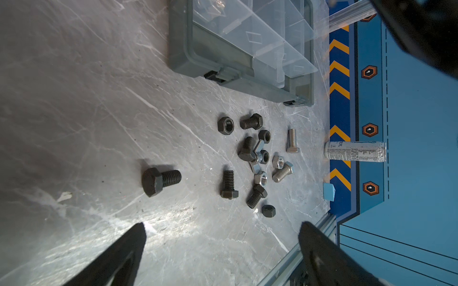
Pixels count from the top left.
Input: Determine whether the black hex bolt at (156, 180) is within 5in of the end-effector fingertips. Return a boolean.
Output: True
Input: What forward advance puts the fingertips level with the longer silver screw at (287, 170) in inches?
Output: 7.8
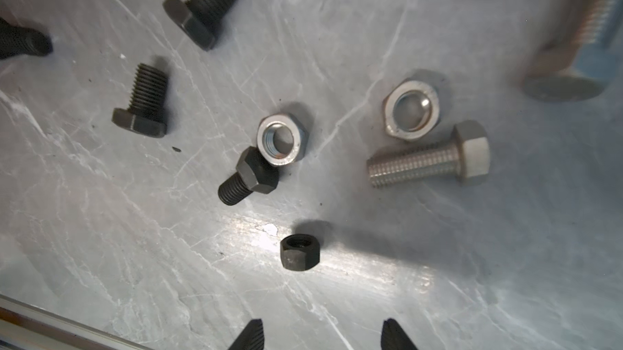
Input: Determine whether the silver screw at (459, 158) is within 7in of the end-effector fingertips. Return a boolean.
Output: True
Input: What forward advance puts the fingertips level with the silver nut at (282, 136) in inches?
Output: 2.7
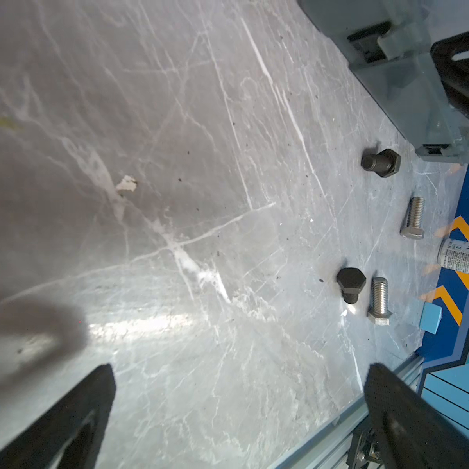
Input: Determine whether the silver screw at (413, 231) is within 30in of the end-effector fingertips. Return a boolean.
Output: True
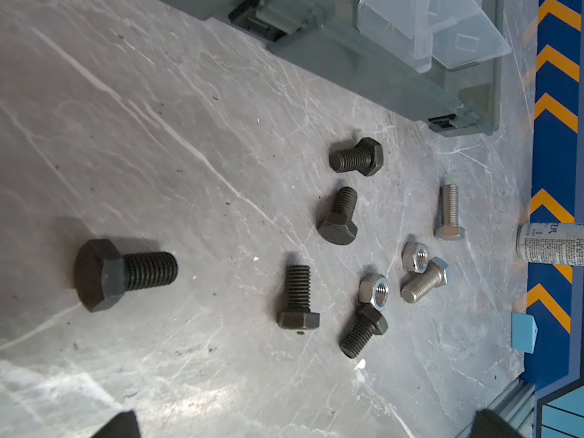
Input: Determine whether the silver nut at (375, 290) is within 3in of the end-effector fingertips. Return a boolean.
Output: False
